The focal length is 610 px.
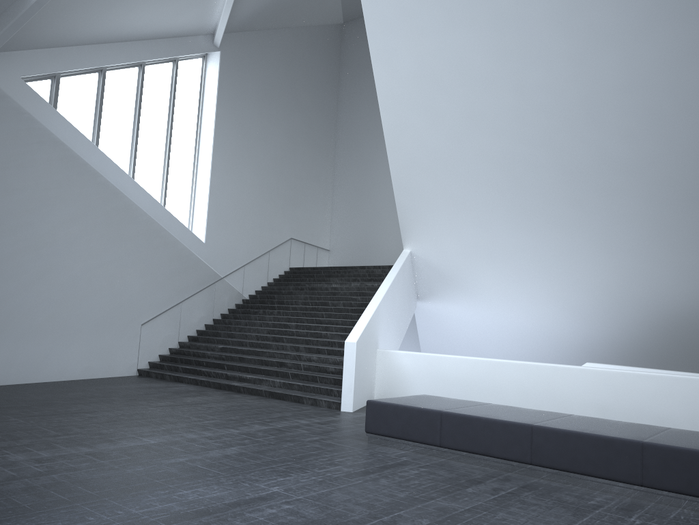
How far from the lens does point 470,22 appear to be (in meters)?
10.4

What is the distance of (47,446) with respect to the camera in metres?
6.85

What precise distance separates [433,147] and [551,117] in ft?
9.94

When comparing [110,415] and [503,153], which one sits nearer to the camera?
[110,415]

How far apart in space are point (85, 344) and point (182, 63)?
341 inches

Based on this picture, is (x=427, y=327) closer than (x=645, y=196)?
No

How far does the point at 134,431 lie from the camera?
7.97m

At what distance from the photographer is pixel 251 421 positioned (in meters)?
9.31

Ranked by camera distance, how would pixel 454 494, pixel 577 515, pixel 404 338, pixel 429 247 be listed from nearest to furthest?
pixel 577 515 → pixel 454 494 → pixel 429 247 → pixel 404 338

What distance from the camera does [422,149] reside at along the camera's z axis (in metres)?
13.5

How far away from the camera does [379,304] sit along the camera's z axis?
12914 mm

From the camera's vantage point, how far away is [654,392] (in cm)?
941

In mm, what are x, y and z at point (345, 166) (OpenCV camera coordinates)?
(-188, -4064, 25648)

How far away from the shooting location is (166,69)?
17.0 metres

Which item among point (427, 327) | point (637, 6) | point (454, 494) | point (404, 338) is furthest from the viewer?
point (404, 338)

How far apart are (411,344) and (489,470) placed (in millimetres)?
15653

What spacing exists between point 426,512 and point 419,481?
1.04m

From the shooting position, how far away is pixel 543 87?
34.3 feet

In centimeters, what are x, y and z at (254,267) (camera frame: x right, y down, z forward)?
(-318, 17, 2023)

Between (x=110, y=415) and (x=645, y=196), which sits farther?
(x=645, y=196)

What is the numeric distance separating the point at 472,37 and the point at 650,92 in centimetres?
309

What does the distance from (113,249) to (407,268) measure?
7495 millimetres

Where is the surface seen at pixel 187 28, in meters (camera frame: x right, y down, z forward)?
(-4.37, -6.30, 16.32)
